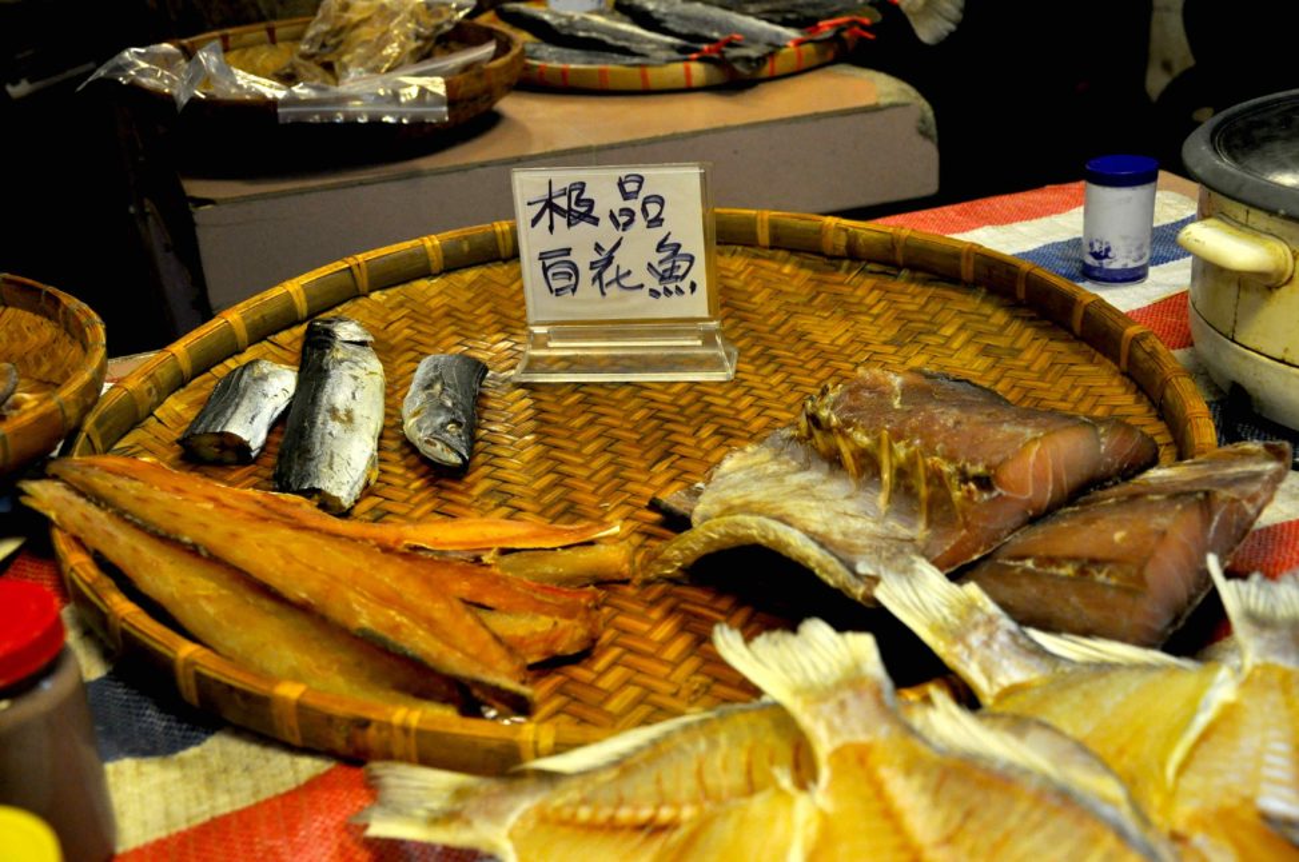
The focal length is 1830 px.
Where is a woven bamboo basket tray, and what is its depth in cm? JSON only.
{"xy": [622, 450], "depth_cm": 121.9}
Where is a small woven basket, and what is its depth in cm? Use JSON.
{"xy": [318, 142], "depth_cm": 180.6}
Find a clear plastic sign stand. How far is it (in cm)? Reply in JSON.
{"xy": [618, 274], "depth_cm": 131.4}
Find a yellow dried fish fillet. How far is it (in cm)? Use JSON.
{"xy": [313, 571], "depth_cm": 99.2}
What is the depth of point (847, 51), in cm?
219.0
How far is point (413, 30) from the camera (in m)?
1.969
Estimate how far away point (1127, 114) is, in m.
2.517
